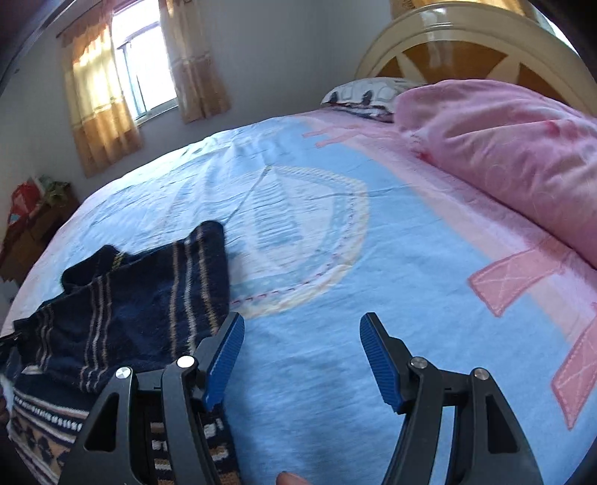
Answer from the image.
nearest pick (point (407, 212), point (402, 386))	point (402, 386)
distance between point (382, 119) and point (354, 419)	79 cm
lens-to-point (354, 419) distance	10 cm
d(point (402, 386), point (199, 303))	16 cm
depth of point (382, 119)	63 cm
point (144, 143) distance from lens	152 cm
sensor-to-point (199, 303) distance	17 cm
